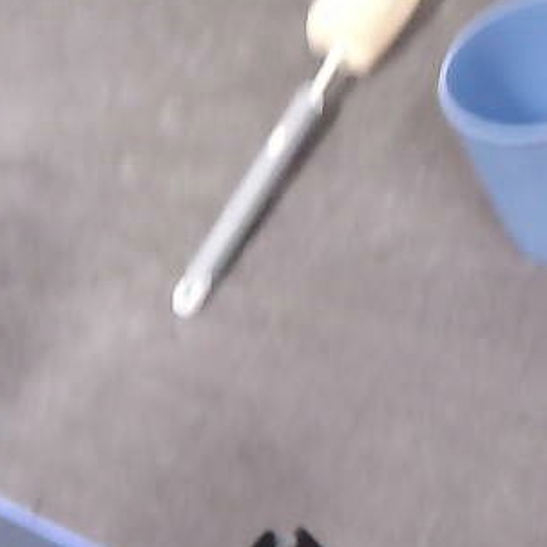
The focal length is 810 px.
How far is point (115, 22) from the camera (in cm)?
67.6
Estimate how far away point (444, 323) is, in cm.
41.7
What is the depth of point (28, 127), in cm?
65.1
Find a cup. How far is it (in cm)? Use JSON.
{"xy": [538, 89], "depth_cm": 38.5}
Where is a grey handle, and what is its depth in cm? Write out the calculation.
Position in the image: (290, 134)
Edge pixels: (178, 314), (316, 91)
Apparent span = √((316 − 178)² + (314 − 91)²) = 262 px
Real span ≈ 16.3 cm
Depth = focal length × real span ÷ apparent span = 810 × 16.3 ÷ 262 = 50.4 cm
